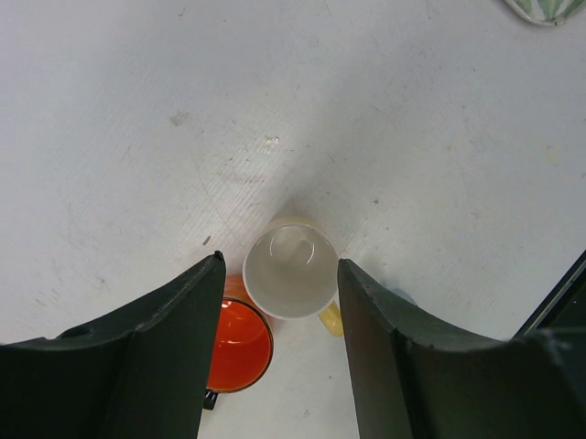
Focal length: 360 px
> Estimate the camera's range to point (386, 281). [m] Reply in plain English.
Point (386, 281) sits 0.393 m from the camera.
> what depth is the cream mug at (291, 272) at
[m] Reply in plain English.
In camera coordinates, the cream mug at (291, 272) has a depth of 0.389 m.
> Where along the depth axis is point (233, 341), counting from the camera? [m] Reply in plain English.
The photo places point (233, 341) at a depth of 0.394 m.
> How long would a straight line from point (240, 221) to point (271, 65) be? [m] Reply in plain English.
The estimated distance from point (271, 65) to point (240, 221) is 0.162 m.
> Would you say point (125, 68) lies more than 0.2 m from where the camera is? (Y/N)
Y.
> If I'm looking through this camera, how far away is point (193, 109)? [m] Reply in plain English.
Measured from the camera, point (193, 109) is 0.365 m away.
